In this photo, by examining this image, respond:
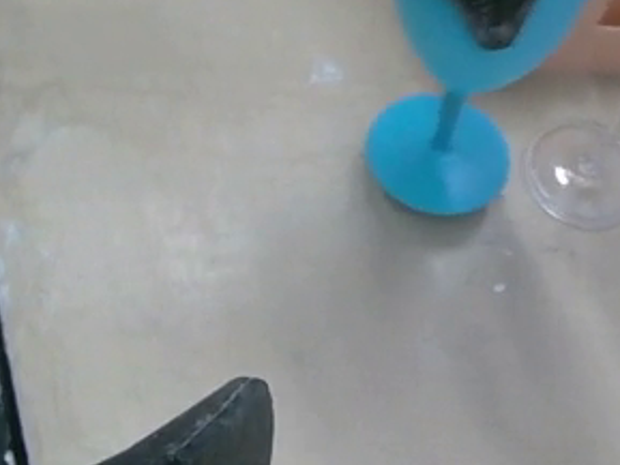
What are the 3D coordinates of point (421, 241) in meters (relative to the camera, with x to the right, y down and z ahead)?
(0.059, 0.005, 0.482)

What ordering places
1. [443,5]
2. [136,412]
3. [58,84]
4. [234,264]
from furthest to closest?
[58,84] > [234,264] > [136,412] > [443,5]

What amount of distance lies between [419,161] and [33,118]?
19.0cm

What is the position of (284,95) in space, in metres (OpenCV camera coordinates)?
(-0.011, -0.072, 0.513)

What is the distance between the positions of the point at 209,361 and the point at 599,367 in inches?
7.61

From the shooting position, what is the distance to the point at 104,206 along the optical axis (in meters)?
0.475

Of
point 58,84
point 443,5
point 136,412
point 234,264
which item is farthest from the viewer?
point 58,84

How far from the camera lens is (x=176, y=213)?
0.477 m

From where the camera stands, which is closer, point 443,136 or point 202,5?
point 443,136

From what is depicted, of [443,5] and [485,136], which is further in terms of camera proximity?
[485,136]

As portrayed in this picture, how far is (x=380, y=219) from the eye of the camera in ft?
1.591

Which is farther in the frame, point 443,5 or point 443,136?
point 443,136

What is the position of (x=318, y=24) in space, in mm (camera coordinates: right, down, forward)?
(7, -115, 536)

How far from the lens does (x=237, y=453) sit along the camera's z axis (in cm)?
13.1

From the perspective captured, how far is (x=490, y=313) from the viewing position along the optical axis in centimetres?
46.7

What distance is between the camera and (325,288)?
1.528ft

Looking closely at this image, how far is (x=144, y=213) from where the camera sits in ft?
1.559

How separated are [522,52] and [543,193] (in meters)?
0.138

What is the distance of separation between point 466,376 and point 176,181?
0.567 feet

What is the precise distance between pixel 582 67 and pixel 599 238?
109 millimetres

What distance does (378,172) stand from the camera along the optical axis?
1.559 feet

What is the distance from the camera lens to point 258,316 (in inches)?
17.98

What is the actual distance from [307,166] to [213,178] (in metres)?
0.048
